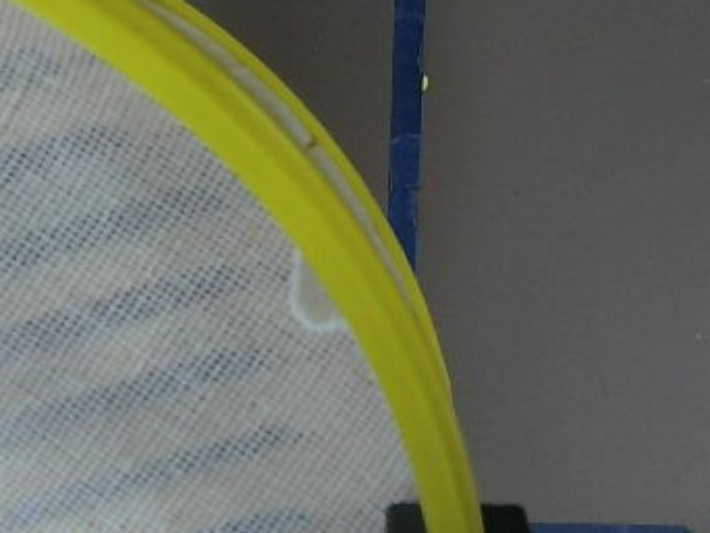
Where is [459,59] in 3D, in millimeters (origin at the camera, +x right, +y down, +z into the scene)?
(35, -69, 317)

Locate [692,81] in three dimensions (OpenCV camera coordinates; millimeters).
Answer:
(113, -62, 318)

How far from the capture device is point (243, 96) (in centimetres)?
11.7

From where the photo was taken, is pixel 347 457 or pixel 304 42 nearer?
pixel 347 457

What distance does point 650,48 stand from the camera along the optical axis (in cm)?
31.6

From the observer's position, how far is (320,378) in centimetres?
15.8

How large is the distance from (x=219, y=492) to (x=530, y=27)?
0.669 feet

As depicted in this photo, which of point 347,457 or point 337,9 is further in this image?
point 337,9

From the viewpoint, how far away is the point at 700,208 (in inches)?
12.73

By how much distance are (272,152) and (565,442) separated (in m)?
0.243

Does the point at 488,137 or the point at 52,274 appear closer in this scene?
the point at 52,274

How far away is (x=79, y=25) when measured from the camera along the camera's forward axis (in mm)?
114

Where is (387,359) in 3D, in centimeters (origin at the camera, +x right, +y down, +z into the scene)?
(0.4, 1.2, 12.6)

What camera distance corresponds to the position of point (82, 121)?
15.5 centimetres

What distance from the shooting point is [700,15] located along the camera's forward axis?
12.40 inches

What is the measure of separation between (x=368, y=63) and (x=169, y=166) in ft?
0.569

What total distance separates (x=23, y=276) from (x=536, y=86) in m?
0.200

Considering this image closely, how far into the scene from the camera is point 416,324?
128 millimetres

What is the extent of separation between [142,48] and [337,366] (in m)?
0.063

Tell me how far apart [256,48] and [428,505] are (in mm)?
216

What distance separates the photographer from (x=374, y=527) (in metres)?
0.162
